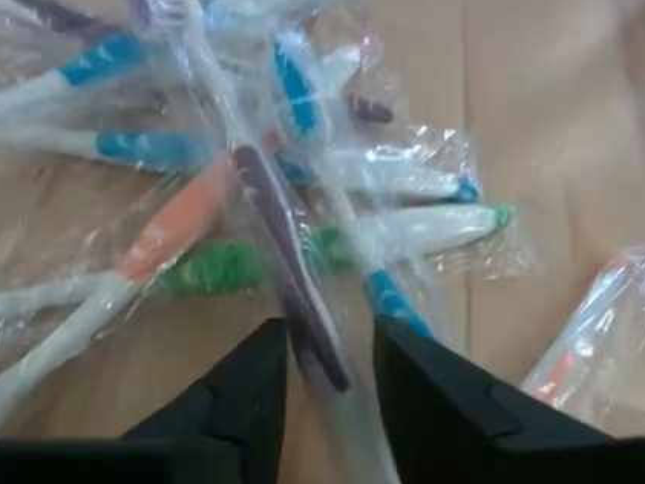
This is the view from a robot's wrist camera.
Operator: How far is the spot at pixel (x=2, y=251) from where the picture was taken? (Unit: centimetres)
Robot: approximately 10.9 cm
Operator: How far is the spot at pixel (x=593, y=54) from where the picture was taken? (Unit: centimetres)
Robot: approximately 25.5 cm
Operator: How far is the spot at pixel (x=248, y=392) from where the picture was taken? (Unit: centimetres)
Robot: approximately 6.8 cm
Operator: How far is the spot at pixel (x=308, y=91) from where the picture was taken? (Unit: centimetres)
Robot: approximately 14.2 cm
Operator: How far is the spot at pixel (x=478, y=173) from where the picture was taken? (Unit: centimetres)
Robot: approximately 18.1 cm
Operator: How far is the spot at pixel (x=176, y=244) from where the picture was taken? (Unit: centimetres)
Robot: approximately 11.7 cm
